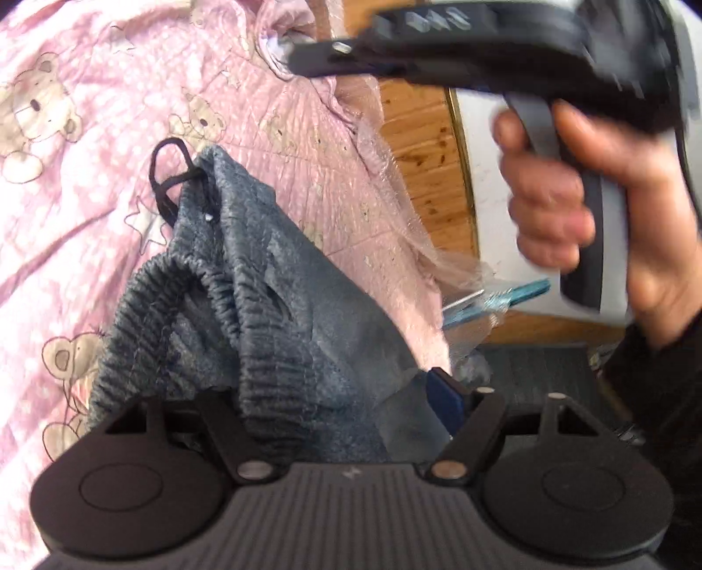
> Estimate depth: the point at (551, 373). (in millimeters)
2589 mm
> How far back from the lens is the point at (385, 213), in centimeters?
74.5 cm
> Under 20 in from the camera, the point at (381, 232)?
No
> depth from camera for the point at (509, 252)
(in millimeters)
1155 mm
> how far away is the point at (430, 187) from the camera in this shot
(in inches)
31.5 in
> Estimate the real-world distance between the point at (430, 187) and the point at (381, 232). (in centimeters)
23.3 cm
